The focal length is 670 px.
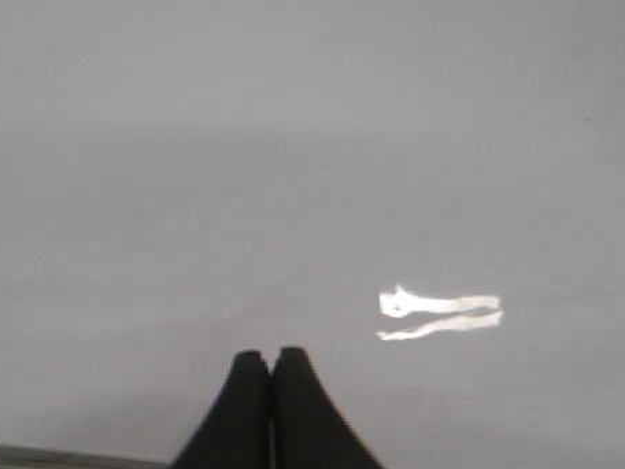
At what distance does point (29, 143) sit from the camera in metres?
0.156

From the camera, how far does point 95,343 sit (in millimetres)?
156

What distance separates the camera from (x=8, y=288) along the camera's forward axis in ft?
0.513

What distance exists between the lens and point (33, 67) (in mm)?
156

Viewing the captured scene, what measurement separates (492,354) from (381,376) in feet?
0.083

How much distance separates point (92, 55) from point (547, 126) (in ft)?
0.349

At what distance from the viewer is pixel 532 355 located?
0.155 meters

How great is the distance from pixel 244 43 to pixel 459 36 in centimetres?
4.9

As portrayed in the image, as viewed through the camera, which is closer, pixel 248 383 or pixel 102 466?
pixel 248 383

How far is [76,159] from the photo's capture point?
156 millimetres

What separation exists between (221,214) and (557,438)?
9.0cm

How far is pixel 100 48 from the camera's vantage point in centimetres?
15.6

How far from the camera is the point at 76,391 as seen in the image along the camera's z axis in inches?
6.11

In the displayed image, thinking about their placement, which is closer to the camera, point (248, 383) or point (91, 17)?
point (248, 383)

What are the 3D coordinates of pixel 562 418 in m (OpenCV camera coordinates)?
(0.055, 0.041, 0.154)

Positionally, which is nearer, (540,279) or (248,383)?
(248,383)

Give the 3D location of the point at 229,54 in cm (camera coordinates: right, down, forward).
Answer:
(-1.9, -4.2, 15.6)

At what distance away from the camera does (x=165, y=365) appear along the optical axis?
0.156m

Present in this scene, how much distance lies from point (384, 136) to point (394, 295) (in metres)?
0.037

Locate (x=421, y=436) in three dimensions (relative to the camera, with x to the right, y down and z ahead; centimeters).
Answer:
(2.4, 4.5, 15.4)

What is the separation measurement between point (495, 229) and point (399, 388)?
1.65 inches
